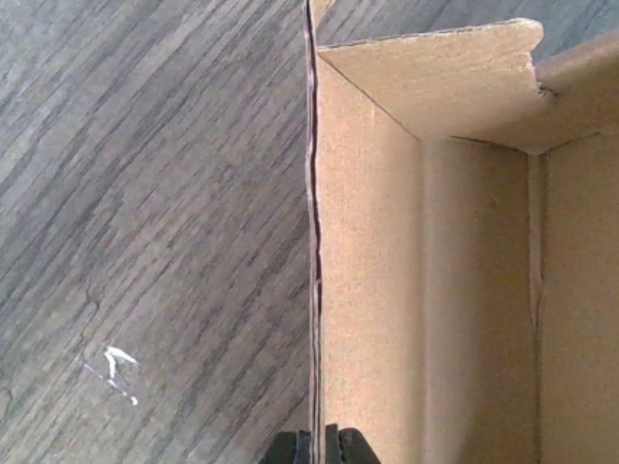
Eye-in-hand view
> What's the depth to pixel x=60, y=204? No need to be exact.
I'd say 21cm.
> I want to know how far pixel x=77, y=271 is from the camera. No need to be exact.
Depth: 21cm.
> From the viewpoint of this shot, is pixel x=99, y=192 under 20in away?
yes
